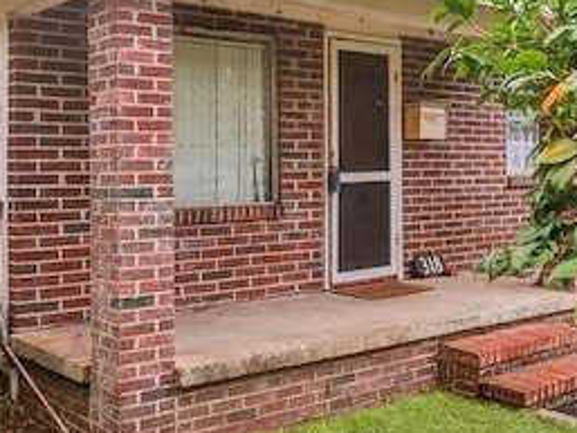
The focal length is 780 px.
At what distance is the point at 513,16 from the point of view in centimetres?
184

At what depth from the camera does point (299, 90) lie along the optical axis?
602 cm

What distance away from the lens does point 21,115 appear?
4.65 meters

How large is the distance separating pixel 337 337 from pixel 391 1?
2277mm

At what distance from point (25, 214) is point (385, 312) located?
248cm

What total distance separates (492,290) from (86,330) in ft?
10.7

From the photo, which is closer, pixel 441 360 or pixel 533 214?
pixel 533 214

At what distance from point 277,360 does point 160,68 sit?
67.7 inches

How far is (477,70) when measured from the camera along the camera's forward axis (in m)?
2.00

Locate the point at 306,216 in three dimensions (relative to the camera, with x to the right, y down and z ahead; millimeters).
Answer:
(138, -13, 6199)

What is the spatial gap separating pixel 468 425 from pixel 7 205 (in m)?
2.99

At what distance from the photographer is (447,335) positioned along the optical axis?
17.5ft

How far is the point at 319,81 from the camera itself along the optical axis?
6132 mm

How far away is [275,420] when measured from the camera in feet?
14.6

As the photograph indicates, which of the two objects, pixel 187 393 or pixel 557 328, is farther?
pixel 557 328

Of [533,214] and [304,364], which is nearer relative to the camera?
[533,214]

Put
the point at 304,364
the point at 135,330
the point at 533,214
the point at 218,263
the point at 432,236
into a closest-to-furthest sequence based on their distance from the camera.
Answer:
the point at 533,214
the point at 135,330
the point at 304,364
the point at 218,263
the point at 432,236

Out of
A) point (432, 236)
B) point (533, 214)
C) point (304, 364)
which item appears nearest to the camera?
point (533, 214)

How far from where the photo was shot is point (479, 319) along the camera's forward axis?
5.53 metres

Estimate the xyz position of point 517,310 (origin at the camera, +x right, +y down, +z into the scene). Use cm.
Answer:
(166, 67, 583)

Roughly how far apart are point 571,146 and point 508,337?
4198 millimetres

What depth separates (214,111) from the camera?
565cm

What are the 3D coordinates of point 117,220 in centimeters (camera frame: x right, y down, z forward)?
(-82, 1, 375)
